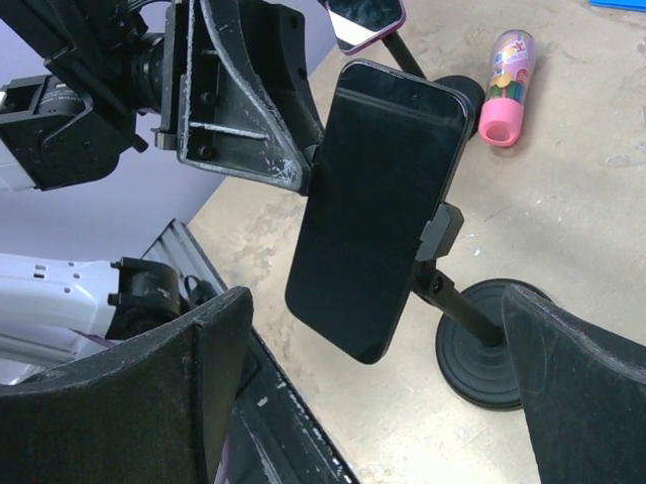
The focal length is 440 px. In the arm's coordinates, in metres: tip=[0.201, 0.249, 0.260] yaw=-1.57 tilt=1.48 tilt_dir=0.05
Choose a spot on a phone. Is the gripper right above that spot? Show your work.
Phone: pixel (401, 120)
Where the gripper would land: (553, 421)
Gap right in the image ≈ 0.009 m (measured in the arm's xy plane; from this camera angle, the point appears left of the landing spot)
Gap up in the image ≈ 0.086 m
Image right, in the arm's axes = (cos(yaw), sin(yaw)) = (cos(-1.57), sin(-1.57)) = (0.001, -1.000)
Image up, in the arm's axes = (-sin(yaw), cos(yaw)) = (1.000, 0.001)
Move = gap right × image right + gap up × image up = 0.009 × (0.001, -1.000) + 0.086 × (1.000, 0.001) = (0.086, -0.009) m
Target = tip + move = (0.201, 0.249) + (0.086, -0.009) = (0.287, 0.240) m
Distance to move = √(0.086² + (-0.009)²) = 0.086 m
Lined up (within 0.02 m)? 0.086 ≥ 0.02, so no
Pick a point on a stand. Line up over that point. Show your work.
Stand: pixel (472, 353)
Where the gripper would land: (553, 421)
Gap right in the image ≈ -0.052 m
Gap up in the image ≈ 0.059 m
Image right, in the arm's axes = (cos(yaw), sin(yaw)) = (cos(-1.57), sin(-1.57)) = (0.001, -1.000)
Image up, in the arm's axes = (-sin(yaw), cos(yaw)) = (1.000, 0.001)
Move = gap right × image right + gap up × image up = -0.052 × (0.001, -1.000) + 0.059 × (1.000, 0.001) = (0.059, 0.052) m
Target = tip + move = (0.201, 0.249) + (0.059, 0.052) = (0.260, 0.301) m
Distance to move = √(0.059² + 0.052²) = 0.079 m
Lined up already (within 0.02 m)? 0.079 ≥ 0.02, so no
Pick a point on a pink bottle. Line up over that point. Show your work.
Pink bottle: pixel (503, 111)
Where the gripper would land: (553, 421)
Gap right in the image ≈ 0.022 m (measured in the arm's xy plane; from this camera angle, the point appears left of the landing spot)
Gap up in the image ≈ 0.283 m
Image right, in the arm's axes = (cos(yaw), sin(yaw)) = (cos(-1.57), sin(-1.57)) = (0.001, -1.000)
Image up, in the arm's axes = (-sin(yaw), cos(yaw)) = (1.000, 0.001)
Move = gap right × image right + gap up × image up = 0.022 × (0.001, -1.000) + 0.283 × (1.000, 0.001) = (0.283, -0.022) m
Target = tip + move = (0.201, 0.249) + (0.283, -0.022) = (0.484, 0.227) m
Distance to move = √(0.283² + (-0.022)²) = 0.284 m
Lined up already (within 0.02 m)? 0.284 ≥ 0.02, so no
